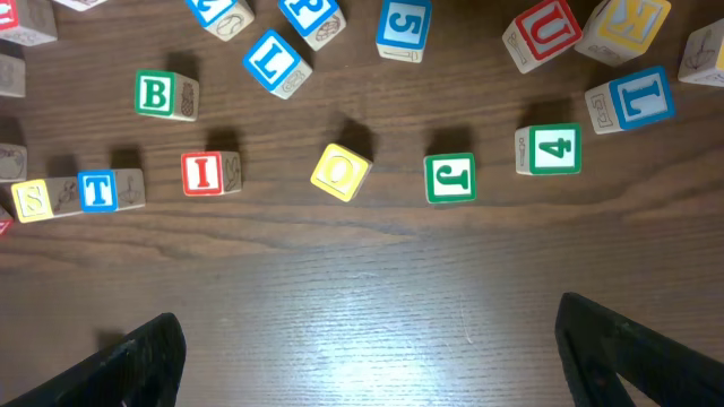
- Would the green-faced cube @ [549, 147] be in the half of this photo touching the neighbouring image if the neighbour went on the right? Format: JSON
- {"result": "yes"}
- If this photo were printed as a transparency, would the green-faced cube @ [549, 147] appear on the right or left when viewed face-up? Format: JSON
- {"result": "right"}
